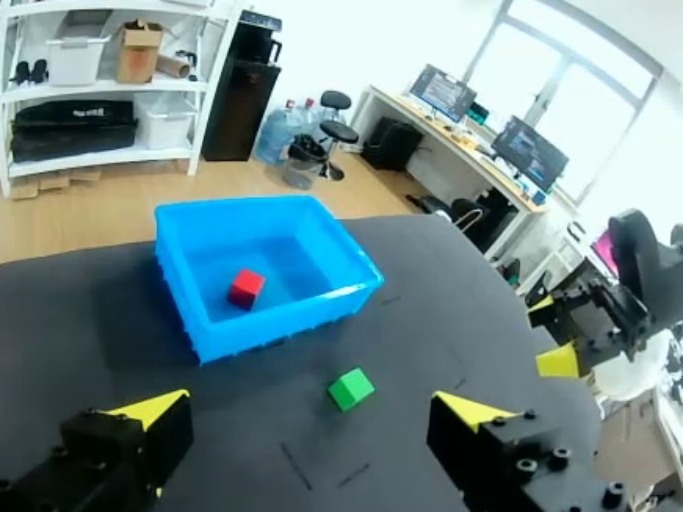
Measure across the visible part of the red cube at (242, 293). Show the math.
Physical size ≈ 4.4 cm
Endpoints: (236, 306), (254, 271)
Size in pixels = √((254 - 236)² + (306 - 271)²) = 39 px
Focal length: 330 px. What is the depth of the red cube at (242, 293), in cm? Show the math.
Distance = focal length · physical size / size in pixels = 330 · 4.4 / 39 = 37.2 cm
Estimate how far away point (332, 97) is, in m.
2.15
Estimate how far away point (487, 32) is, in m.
2.51
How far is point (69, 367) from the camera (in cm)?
23.9
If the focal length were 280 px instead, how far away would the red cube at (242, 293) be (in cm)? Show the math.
Distance = focal length · physical size / size in pixels = 280 · 4.4 / 39 = 31.6 cm
